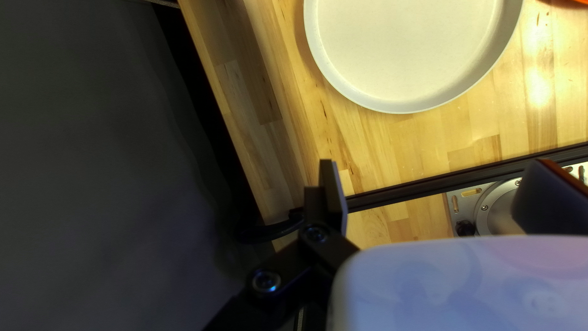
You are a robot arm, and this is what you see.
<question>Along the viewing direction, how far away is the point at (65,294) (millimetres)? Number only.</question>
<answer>306</answer>
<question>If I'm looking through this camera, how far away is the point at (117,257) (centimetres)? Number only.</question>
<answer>37.1</answer>
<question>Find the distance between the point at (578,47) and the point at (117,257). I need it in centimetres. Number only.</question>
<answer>60.2</answer>
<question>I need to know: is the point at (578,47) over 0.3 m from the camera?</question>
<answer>yes</answer>
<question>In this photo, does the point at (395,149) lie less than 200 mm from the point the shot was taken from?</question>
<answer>no</answer>
